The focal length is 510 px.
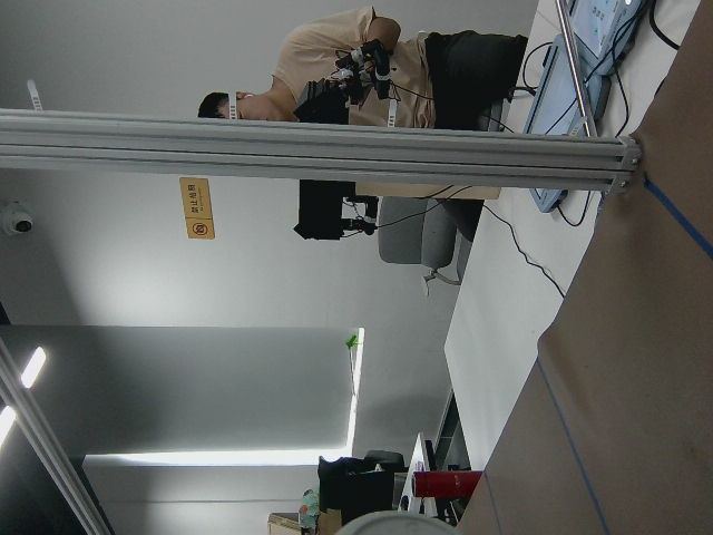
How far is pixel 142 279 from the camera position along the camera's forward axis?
10.398 ft

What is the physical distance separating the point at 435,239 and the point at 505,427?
1.789 meters

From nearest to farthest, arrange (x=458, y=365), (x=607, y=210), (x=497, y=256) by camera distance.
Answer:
(x=607, y=210) → (x=497, y=256) → (x=458, y=365)

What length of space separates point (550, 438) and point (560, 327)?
19.3 cm

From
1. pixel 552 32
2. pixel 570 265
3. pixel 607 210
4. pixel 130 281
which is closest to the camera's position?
pixel 607 210

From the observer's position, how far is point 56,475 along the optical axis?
101.9 cm

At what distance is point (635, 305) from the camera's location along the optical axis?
2.105 feet

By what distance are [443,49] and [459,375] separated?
3.396 ft

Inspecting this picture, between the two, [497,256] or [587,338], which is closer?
[587,338]

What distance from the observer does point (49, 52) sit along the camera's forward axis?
2341 millimetres

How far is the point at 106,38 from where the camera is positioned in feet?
7.585

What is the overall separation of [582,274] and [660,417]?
0.784 ft

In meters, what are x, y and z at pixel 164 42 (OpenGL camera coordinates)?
(-0.878, 1.012, -2.336)

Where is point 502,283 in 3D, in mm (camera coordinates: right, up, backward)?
(383, -47, -1358)

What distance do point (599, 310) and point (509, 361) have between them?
61.3 cm

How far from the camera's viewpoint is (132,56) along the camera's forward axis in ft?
7.765

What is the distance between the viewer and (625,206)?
2.178 ft

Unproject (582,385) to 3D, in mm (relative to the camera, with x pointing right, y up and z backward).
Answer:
(333, -177, -764)

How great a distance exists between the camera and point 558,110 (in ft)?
3.324

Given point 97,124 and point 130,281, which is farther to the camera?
point 130,281

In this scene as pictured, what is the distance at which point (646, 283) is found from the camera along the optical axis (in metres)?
0.623

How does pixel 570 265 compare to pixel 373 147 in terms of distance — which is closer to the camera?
pixel 373 147

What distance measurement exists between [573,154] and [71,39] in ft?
8.057
